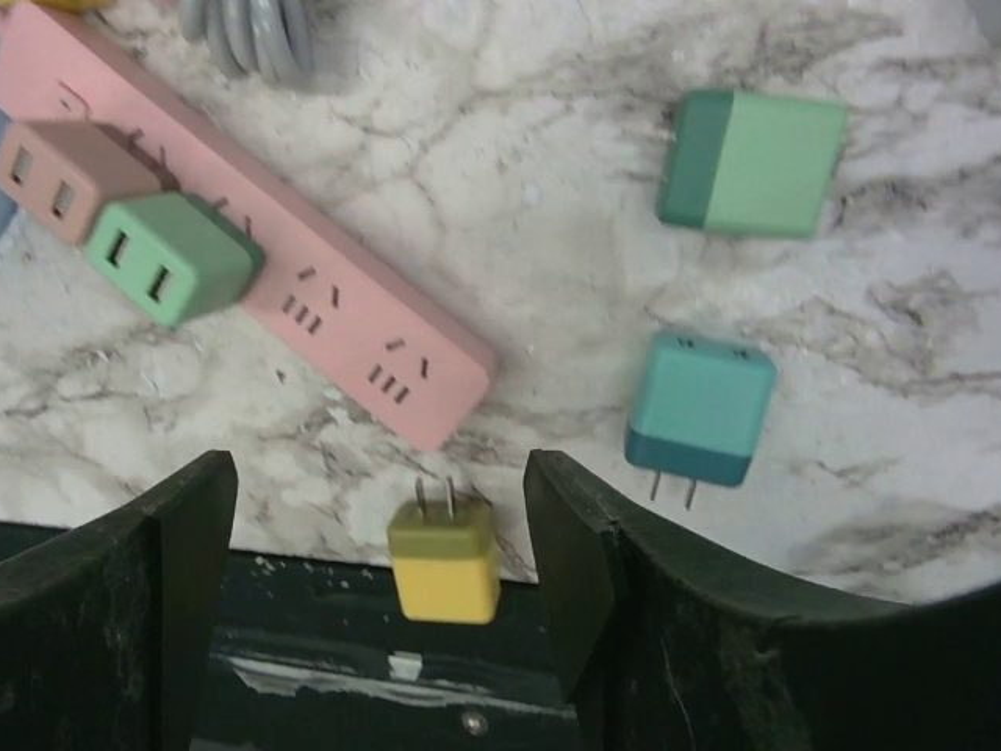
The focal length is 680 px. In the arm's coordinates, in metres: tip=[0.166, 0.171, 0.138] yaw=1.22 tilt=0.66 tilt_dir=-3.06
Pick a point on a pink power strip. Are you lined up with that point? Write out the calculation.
Pink power strip: pixel (377, 337)
Where the gripper would land if lowered vertically: (483, 349)
Offset right in the image ≈ -0.039 m
Offset up in the image ≈ 0.004 m
Image right, in the arm's axes = (cos(yaw), sin(yaw)) = (cos(1.22), sin(1.22)) = (0.344, 0.939)
Image up, in the arm's axes = (-sin(yaw), cos(yaw)) = (-0.939, 0.344)
Move = offset right · image right + offset up · image up = -0.039 · (0.344, 0.939) + 0.004 · (-0.939, 0.344) = (-0.017, -0.035) m
Goal = tip + move = (0.166, 0.171) + (-0.017, -0.035) = (0.149, 0.136) m
Length of the move = √((-0.017)² + (-0.035)²) = 0.039 m
Lined up (within 0.02 m)? 0.039 ≥ 0.02, so no
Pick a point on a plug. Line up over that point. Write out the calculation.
Plug: pixel (709, 379)
Where the gripper would land if lowered vertically: (483, 349)
Offset right in the image ≈ 0.077 m
Offset up in the image ≈ -0.003 m
Image right, in the arm's axes = (cos(yaw), sin(yaw)) = (cos(1.22), sin(1.22)) = (0.344, 0.939)
Image up, in the arm's axes = (-sin(yaw), cos(yaw)) = (-0.939, 0.344)
Move = offset right · image right + offset up · image up = 0.077 · (0.344, 0.939) + (-0.003) · (-0.939, 0.344) = (0.029, 0.071) m
Goal = tip + move = (0.166, 0.171) + (0.029, 0.071) = (0.195, 0.242) m
Length of the move = √(0.029² + 0.071²) = 0.077 m
Lined up before the move (within 0.02 m)? 0.077 ≥ 0.02, so no
